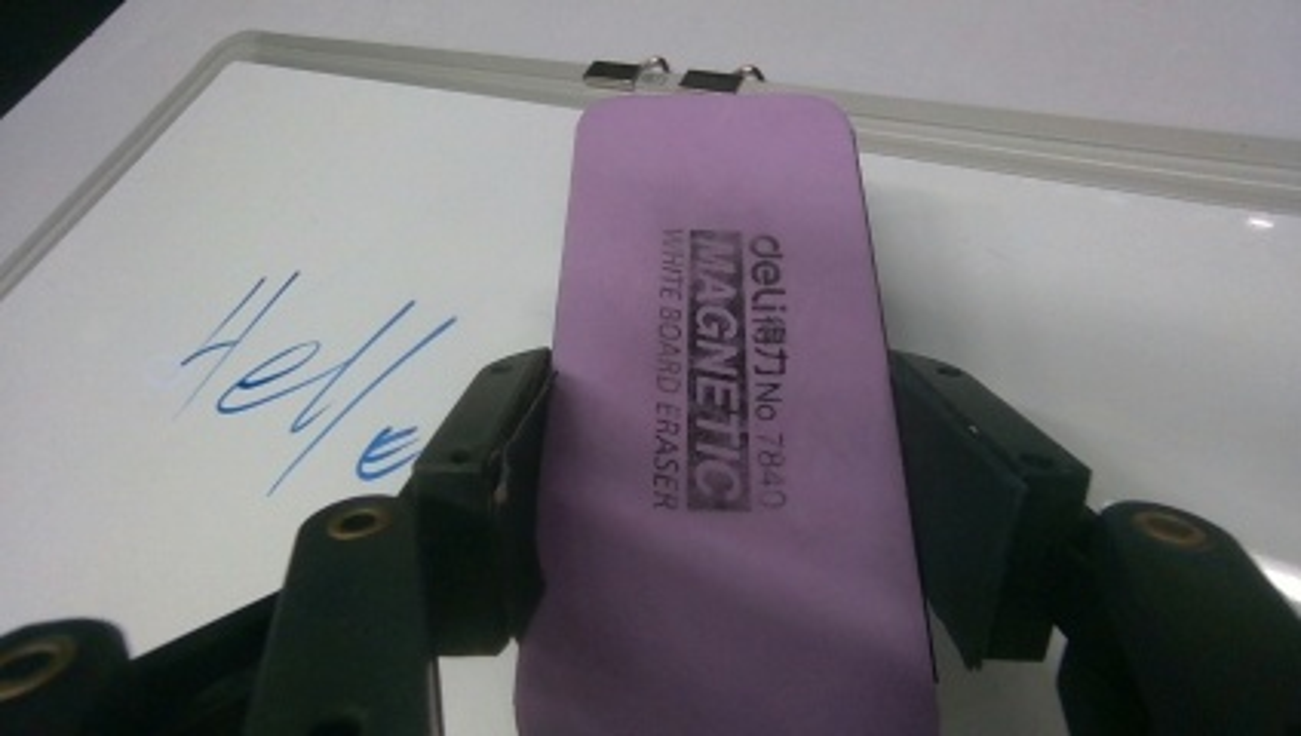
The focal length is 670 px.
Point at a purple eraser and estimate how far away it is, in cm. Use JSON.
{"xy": [728, 621], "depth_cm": 7.8}
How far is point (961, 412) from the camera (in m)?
0.076
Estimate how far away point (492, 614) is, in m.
0.073
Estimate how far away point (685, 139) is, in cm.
10.6
